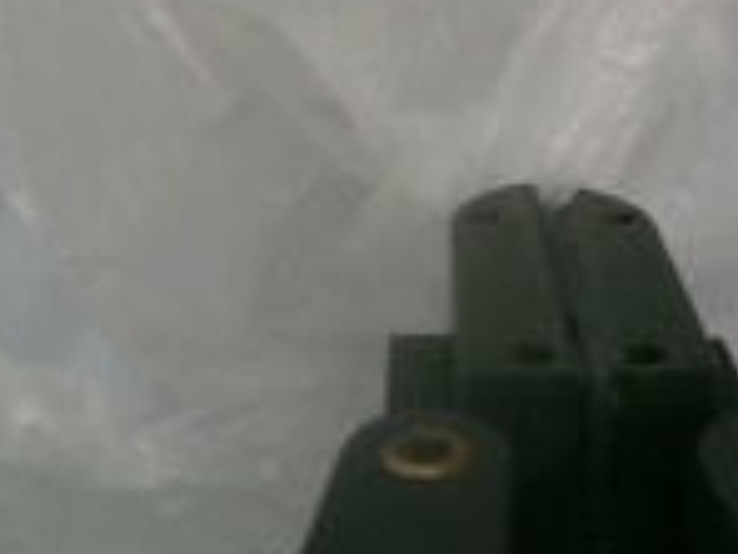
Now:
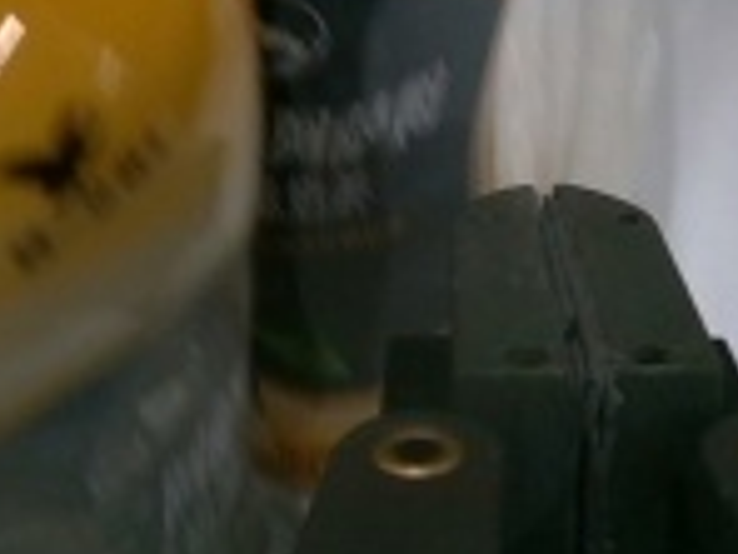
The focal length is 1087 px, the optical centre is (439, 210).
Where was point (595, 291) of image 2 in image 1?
on the gripper
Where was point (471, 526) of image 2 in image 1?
on the gripper
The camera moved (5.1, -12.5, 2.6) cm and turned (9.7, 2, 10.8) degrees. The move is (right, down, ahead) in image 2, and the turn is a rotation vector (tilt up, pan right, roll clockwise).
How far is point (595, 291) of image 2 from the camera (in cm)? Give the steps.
Same point in image 1: it moves with the camera, so can't triangulate
Depth by eye ≈ 9.0 cm
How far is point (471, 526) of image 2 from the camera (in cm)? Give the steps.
Same point in image 1: it moves with the camera, so can't triangulate
Depth by eye ≈ 6.4 cm
